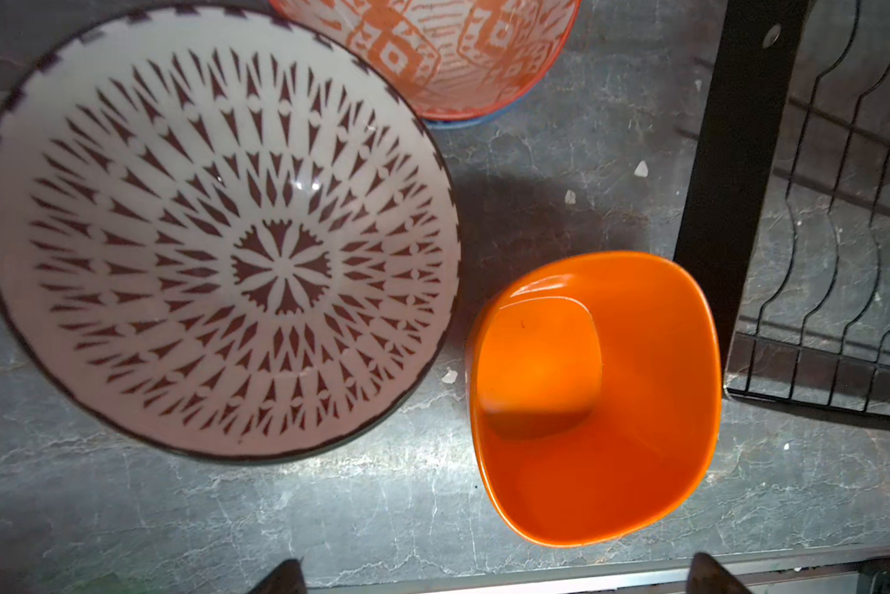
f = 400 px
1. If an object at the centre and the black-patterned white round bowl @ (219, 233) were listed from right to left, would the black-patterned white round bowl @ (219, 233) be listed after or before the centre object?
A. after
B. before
A
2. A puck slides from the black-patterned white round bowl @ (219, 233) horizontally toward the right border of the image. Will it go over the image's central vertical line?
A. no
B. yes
B
